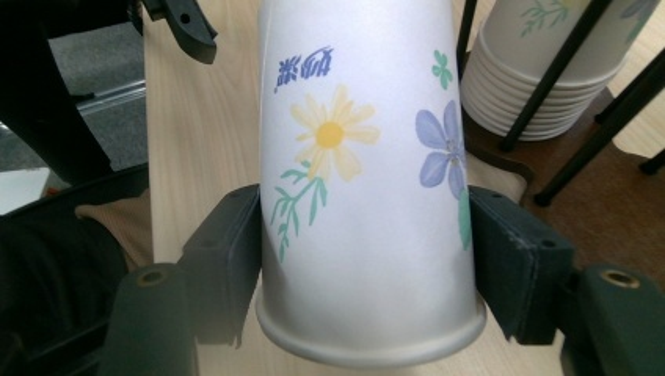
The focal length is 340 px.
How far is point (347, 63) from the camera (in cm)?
6.2
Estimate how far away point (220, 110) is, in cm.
24.9
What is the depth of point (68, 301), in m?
0.243
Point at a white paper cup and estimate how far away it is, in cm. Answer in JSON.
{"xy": [370, 303], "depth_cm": 6.0}
